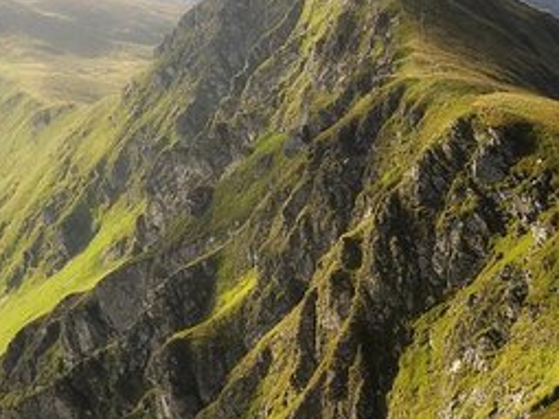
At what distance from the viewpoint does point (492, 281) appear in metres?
74.5

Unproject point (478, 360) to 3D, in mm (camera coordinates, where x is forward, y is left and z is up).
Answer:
(70680, -15969, -12138)

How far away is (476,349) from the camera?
7163 cm

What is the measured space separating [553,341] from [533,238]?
1216 cm

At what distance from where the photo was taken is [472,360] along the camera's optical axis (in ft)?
235

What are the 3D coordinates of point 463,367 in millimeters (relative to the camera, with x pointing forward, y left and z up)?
(72726, -15146, -13005)

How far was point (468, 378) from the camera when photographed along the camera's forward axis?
7120 centimetres

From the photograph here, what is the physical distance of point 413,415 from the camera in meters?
77.0

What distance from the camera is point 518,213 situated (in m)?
77.3

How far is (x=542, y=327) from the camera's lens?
6572 cm

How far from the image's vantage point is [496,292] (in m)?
73.4

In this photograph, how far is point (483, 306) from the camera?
74.0 m

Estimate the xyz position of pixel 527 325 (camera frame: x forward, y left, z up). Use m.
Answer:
(67.68, -19.08, -8.99)
